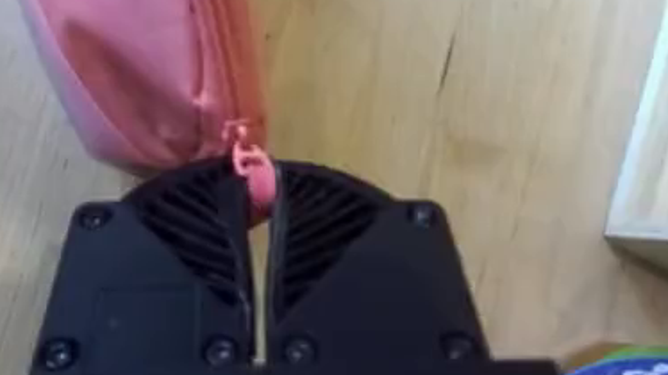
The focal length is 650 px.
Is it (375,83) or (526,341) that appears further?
(526,341)

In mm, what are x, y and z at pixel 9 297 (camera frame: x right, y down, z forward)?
(-127, 44, 249)

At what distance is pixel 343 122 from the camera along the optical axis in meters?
0.316

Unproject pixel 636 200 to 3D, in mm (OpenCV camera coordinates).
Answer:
(164, 6, 384)

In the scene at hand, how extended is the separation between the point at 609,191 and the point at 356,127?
0.165 m

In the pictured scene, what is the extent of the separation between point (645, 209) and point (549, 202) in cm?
5.2

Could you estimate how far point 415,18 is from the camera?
0.335m

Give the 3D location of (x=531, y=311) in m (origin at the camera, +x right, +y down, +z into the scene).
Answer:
(0.102, 0.064, 0.367)

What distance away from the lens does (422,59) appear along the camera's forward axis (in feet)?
1.104

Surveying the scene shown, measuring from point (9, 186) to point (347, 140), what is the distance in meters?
0.153

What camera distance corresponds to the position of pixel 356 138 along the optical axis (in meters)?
0.319

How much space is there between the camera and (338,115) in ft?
1.032

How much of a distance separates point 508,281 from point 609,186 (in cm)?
8.9

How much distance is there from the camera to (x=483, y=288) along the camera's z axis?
35.2 centimetres

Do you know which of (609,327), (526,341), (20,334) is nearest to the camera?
(20,334)

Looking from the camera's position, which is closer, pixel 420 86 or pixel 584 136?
pixel 420 86

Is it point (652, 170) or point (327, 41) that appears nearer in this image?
point (327, 41)

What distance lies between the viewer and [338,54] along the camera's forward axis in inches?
12.38

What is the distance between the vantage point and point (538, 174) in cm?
37.0

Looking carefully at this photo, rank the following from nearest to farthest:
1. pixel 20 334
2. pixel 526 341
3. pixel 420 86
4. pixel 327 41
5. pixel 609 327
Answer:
1. pixel 20 334
2. pixel 327 41
3. pixel 420 86
4. pixel 526 341
5. pixel 609 327

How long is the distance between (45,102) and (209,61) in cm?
11.6

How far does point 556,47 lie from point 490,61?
0.047m

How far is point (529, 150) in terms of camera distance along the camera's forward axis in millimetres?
367
